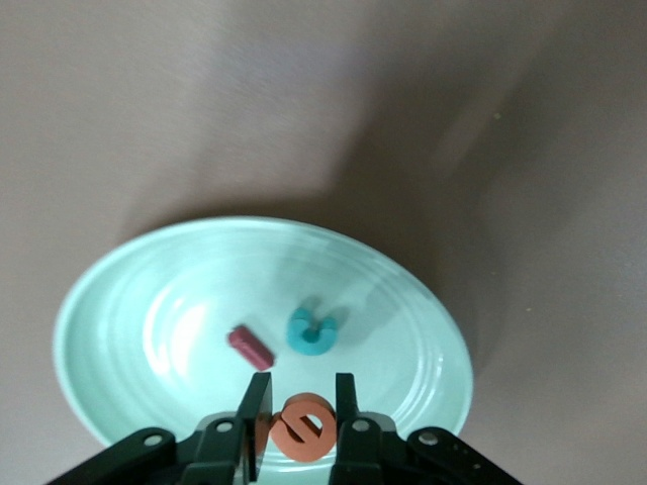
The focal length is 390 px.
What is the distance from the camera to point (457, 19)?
0.438ft

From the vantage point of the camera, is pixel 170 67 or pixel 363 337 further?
pixel 363 337

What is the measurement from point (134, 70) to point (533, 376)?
238mm

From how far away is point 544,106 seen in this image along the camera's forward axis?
14.6 centimetres

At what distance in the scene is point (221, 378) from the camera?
8.38 inches

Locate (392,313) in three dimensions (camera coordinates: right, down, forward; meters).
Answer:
(0.031, 0.031, 0.182)

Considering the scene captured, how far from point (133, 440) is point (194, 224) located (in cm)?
6.9

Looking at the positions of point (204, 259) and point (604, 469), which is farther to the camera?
point (604, 469)

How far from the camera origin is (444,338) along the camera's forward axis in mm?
174

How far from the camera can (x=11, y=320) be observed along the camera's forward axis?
0.673ft

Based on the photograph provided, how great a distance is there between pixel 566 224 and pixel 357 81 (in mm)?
108

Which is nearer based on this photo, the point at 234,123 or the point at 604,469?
the point at 234,123

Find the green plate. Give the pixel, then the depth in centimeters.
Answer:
(132, 334), 19.8 centimeters

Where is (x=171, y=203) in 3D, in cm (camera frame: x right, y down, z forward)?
(-6.7, -1.9, 16.9)

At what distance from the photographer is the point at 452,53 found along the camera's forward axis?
0.454 feet

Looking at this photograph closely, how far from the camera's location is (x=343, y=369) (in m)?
0.205

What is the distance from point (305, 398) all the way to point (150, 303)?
3.46 inches

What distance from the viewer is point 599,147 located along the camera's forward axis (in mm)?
152
